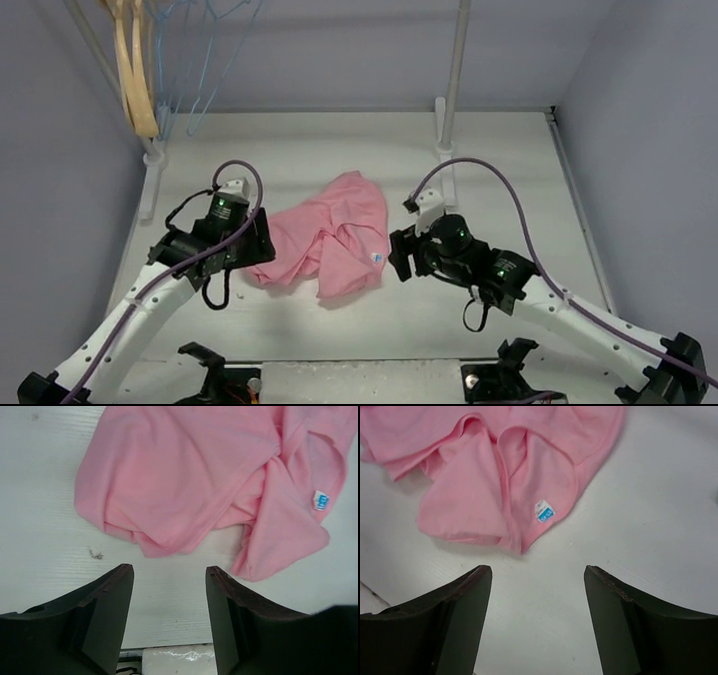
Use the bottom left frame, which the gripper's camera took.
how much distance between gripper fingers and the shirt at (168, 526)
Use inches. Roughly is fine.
4 in away.
